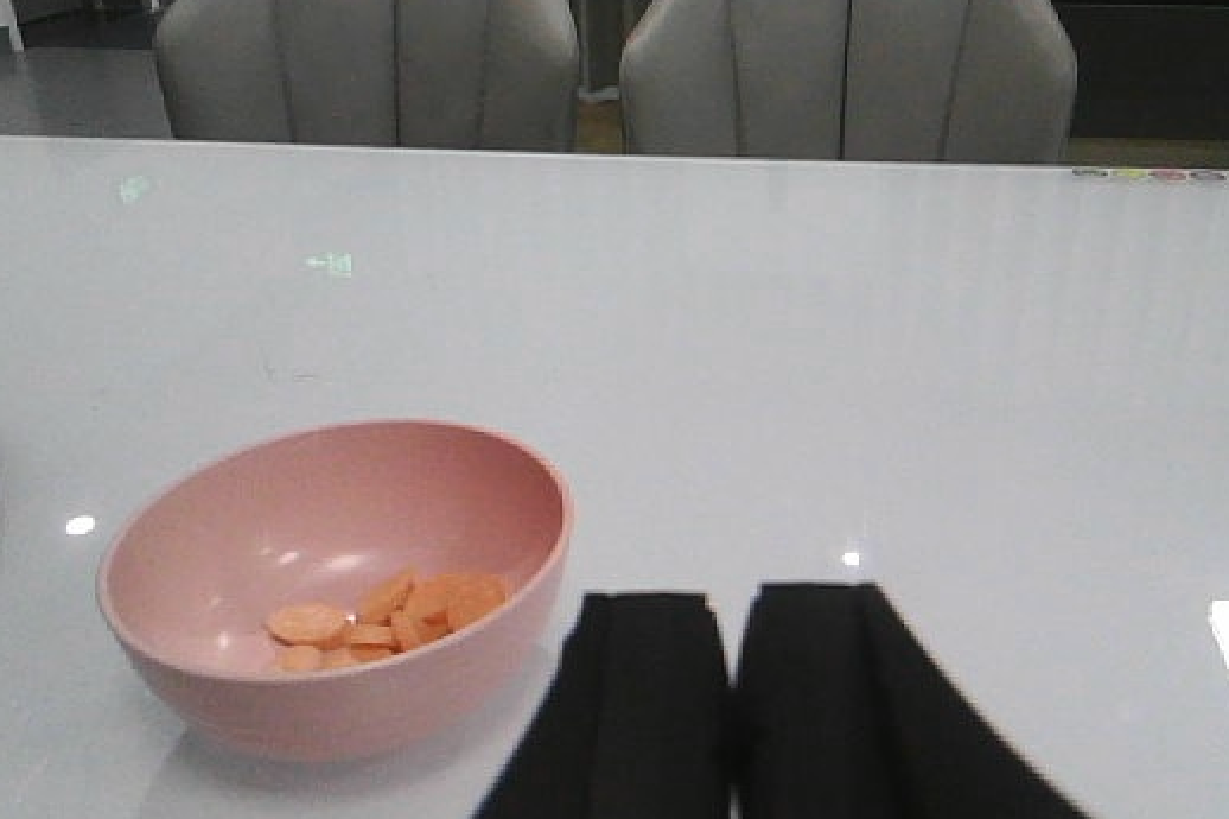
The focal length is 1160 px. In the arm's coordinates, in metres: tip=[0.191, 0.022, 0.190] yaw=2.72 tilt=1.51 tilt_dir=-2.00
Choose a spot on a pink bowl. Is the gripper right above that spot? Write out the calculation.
Pink bowl: at (319, 513)
Going straight down, the gripper lands at: (735, 677)
Offset right in the image ≈ -0.144 m
Offset up in the image ≈ 0.254 m
Image right, in the arm's axes = (cos(yaw), sin(yaw)) = (cos(2.72), sin(2.72)) = (-0.912, 0.409)
Image up, in the arm's axes = (-sin(yaw), cos(yaw)) = (-0.409, -0.912)
Move = offset right × image right + offset up × image up = -0.144 × (-0.912, 0.409) + 0.254 × (-0.409, -0.912) = (0.027, -0.291) m
Target = tip + move = (0.191, 0.022) + (0.027, -0.291) = (0.218, -0.269) m
Length of the move = √(0.027² + (-0.291)²) = 0.292 m
Lined up (within 0.02 m)? 0.292 ≥ 0.02, so no
